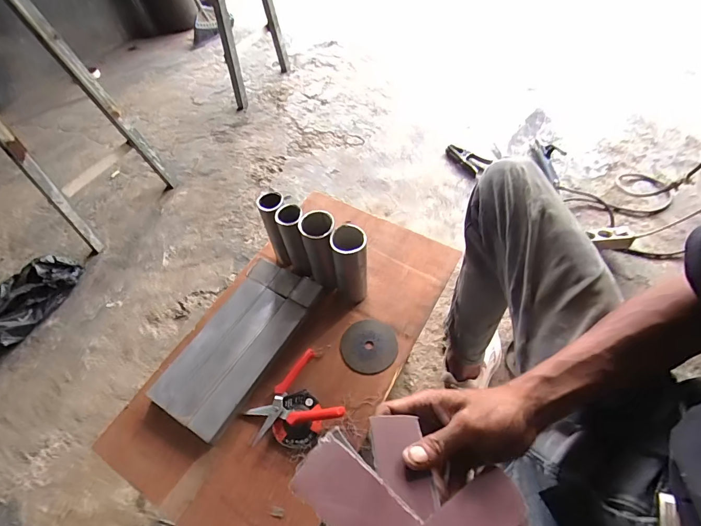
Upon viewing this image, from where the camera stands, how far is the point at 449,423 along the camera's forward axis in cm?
31.0

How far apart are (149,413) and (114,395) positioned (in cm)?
41.4

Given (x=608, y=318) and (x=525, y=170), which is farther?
(x=525, y=170)

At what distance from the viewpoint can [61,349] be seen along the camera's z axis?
101.8 cm

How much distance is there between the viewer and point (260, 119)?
64.28 inches

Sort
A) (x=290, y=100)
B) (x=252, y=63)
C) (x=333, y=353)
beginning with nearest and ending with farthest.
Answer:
(x=333, y=353) → (x=290, y=100) → (x=252, y=63)

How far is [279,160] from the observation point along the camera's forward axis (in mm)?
1457

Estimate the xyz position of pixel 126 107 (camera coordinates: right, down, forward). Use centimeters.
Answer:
(-108.0, -75.1, 174.8)

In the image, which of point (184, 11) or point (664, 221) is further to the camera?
point (184, 11)

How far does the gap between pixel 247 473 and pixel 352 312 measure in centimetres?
31.9

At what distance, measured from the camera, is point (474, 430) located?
0.30 m

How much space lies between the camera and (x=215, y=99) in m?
1.76

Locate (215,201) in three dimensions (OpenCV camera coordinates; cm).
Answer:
(-49.8, -22.7, 133.8)

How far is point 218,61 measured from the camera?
76.83 inches

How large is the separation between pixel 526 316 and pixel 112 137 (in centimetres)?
177.1

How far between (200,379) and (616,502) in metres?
0.59

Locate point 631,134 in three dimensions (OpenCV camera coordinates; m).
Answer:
(1.097, -0.500, 1.418)

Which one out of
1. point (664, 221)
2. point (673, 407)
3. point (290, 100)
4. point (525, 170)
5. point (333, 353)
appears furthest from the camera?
point (290, 100)

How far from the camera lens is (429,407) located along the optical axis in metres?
0.33

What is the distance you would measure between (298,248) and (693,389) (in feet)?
1.89

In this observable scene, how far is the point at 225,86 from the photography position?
1.79 metres

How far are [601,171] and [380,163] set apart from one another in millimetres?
798
